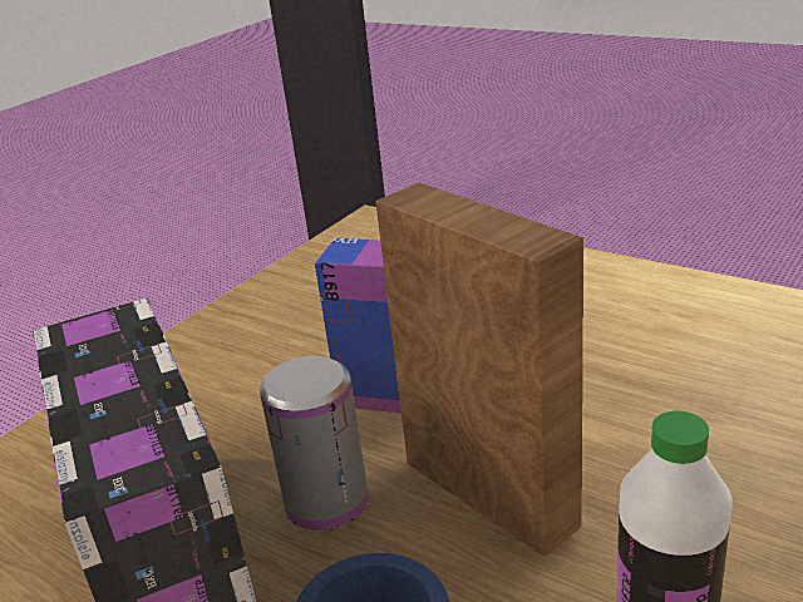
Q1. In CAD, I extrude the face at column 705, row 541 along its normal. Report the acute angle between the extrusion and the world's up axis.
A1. 90 degrees.

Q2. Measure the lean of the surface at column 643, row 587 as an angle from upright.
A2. 0 degrees.

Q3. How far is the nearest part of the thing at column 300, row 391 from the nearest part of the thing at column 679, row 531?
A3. 20.2 centimeters.

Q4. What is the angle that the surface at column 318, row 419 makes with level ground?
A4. 90 degrees.

